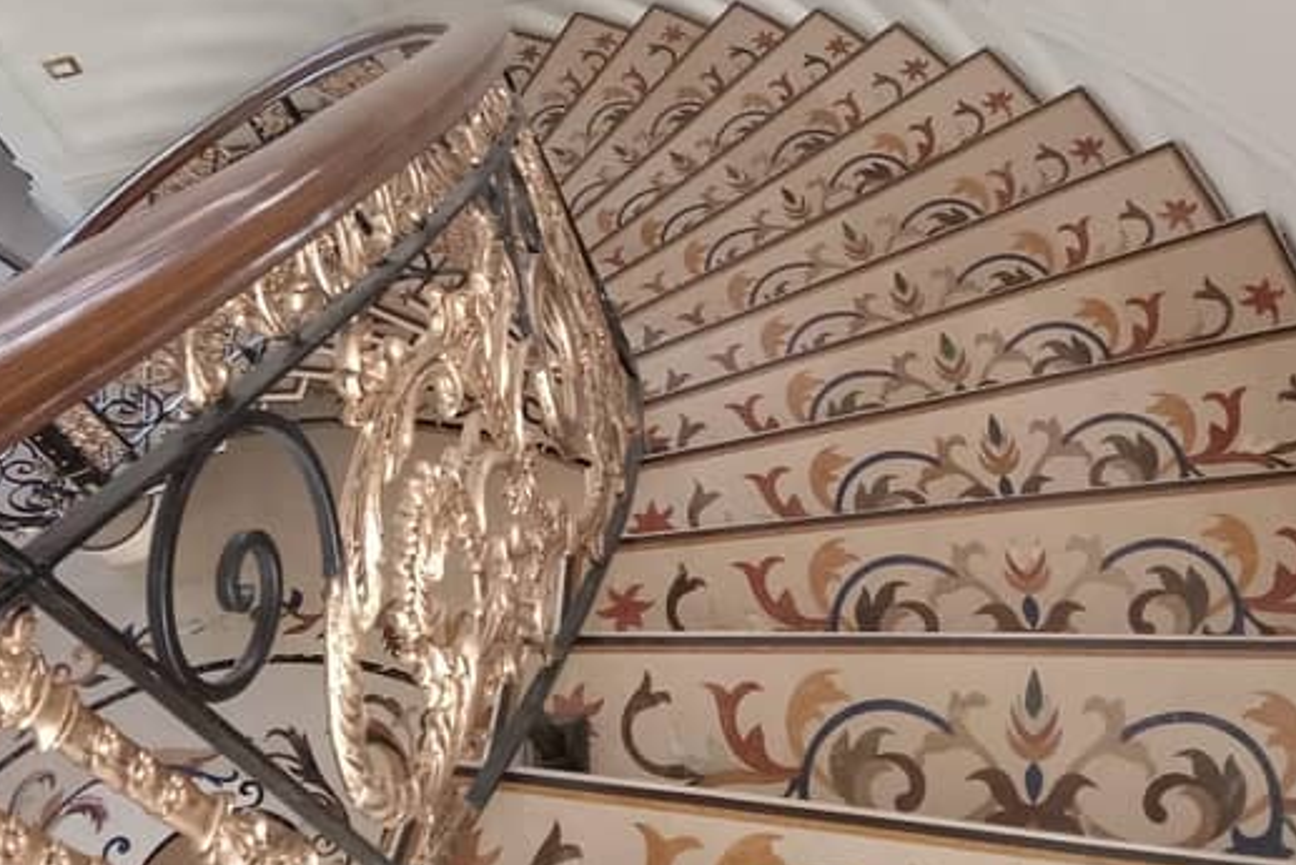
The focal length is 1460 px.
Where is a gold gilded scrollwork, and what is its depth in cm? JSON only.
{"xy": [467, 497], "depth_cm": 145.2}
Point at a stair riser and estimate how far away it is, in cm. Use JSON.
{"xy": [1146, 743], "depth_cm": 141.1}
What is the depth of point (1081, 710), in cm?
144.3
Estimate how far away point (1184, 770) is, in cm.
138.9
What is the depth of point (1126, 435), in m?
1.883
